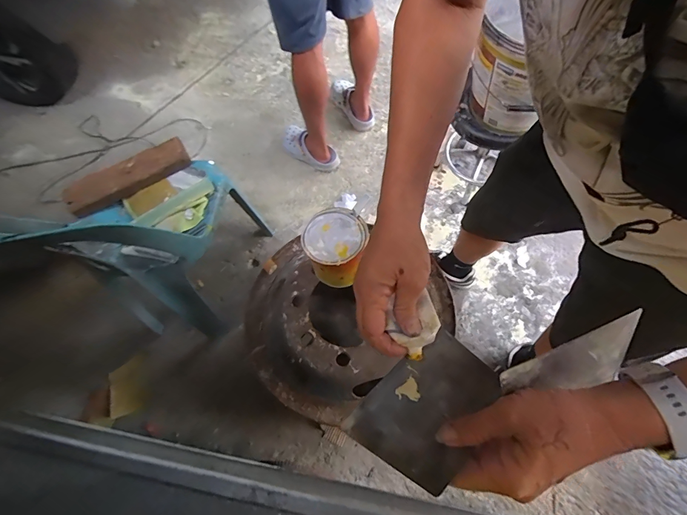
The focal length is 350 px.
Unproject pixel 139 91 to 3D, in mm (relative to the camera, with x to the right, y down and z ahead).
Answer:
(-983, -802, 1706)

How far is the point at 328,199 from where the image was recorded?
1.415 m

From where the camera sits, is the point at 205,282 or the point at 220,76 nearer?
the point at 205,282

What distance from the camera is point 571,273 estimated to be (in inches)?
46.71

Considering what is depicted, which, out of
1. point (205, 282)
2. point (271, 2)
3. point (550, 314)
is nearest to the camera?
point (271, 2)

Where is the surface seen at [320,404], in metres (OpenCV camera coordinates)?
(-0.058, 0.376, 0.907)

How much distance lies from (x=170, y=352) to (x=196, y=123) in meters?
1.034

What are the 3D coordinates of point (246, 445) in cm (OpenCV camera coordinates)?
(-28.4, 55.1, 104.1)

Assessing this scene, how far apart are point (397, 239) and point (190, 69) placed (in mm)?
1844

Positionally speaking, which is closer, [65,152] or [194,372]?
[194,372]

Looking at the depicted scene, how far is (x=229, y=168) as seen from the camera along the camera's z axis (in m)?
1.487

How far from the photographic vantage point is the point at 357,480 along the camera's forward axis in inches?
39.11

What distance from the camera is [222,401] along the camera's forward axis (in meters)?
1.105

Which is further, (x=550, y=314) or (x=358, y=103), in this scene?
(x=358, y=103)

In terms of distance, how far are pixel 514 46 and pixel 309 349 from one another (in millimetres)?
818

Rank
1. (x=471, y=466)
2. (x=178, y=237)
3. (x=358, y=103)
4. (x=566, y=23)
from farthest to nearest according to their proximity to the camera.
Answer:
(x=358, y=103)
(x=178, y=237)
(x=471, y=466)
(x=566, y=23)

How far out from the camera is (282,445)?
1040mm

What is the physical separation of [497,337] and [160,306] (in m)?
1.126

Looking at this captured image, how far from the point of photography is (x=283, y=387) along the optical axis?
3.064ft

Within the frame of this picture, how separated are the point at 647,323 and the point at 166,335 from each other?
126.7cm

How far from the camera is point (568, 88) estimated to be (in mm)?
280

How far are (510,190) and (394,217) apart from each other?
454 mm

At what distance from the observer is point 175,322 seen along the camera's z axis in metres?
1.216
